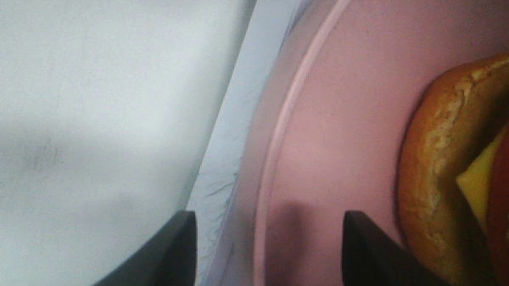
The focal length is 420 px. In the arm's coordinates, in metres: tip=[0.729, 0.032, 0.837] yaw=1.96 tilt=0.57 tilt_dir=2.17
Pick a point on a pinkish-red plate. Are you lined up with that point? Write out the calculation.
Pinkish-red plate: pixel (339, 96)
Going straight down, the gripper lands at: (202, 186)
Error right in the picture ~ 0.049 m
Error up in the picture ~ 0.033 m
Picture right, in the arm's axes = (cos(yaw), sin(yaw)) = (cos(1.96), sin(1.96)) = (-0.379, 0.925)
Picture up, in the arm's axes = (-sin(yaw), cos(yaw)) = (-0.925, -0.379)
Move = error right * picture right + error up * picture up = 0.049 * (-0.379, 0.925) + 0.033 * (-0.925, -0.379) = (-0.049, 0.033) m
New position = tip + move = (0.729, 0.032) + (-0.049, 0.033) = (0.680, 0.065) m
Length of the move = sqrt((-0.049)**2 + 0.033**2) = 0.059 m
Lined up (within 0.02 m)? 0.059 >= 0.02, so no
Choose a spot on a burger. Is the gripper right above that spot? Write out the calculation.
Burger: pixel (454, 189)
Going straight down, the gripper lands at: (202, 186)
Error right in the picture ~ 0.092 m
Error up in the picture ~ -0.007 m
Picture right, in the arm's axes = (cos(yaw), sin(yaw)) = (cos(1.96), sin(1.96)) = (-0.379, 0.925)
Picture up, in the arm's axes = (-sin(yaw), cos(yaw)) = (-0.925, -0.379)
Move = error right * picture right + error up * picture up = 0.092 * (-0.379, 0.925) + (-0.007) * (-0.925, -0.379) = (-0.028, 0.088) m
New position = tip + move = (0.729, 0.032) + (-0.028, 0.088) = (0.701, 0.120) m
Length of the move = sqrt((-0.028)**2 + 0.088**2) = 0.092 m
Lined up (within 0.02 m)? 0.092 >= 0.02, so no
